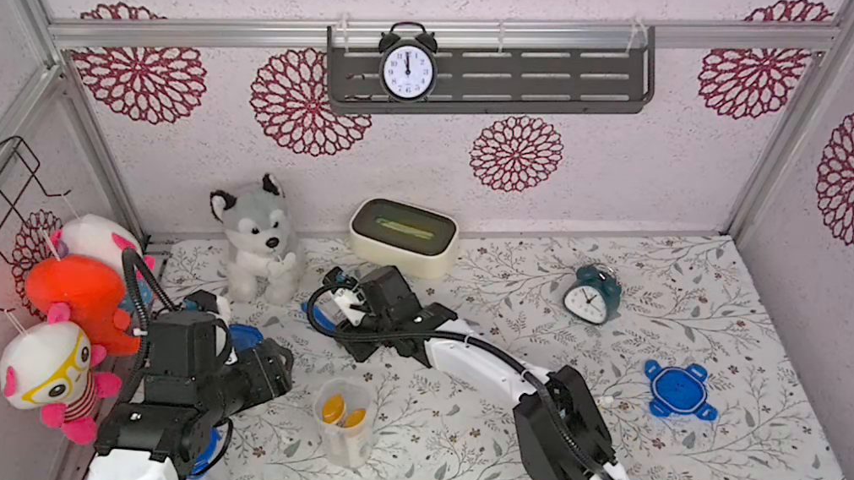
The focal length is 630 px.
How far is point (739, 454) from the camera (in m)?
0.950
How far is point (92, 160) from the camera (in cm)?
109.8
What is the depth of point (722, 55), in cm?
100.2
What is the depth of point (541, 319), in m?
1.115
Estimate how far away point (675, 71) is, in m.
1.024
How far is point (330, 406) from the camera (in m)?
0.870
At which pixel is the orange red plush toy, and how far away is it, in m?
(64, 288), 0.898 m
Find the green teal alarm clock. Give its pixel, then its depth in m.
(594, 295), 1.068 m
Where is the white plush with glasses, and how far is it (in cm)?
(51, 363), 82.1 cm
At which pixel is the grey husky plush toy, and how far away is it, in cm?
(265, 260), 105.8 cm
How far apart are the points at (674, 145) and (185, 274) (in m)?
0.931
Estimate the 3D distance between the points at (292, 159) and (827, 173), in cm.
90.5
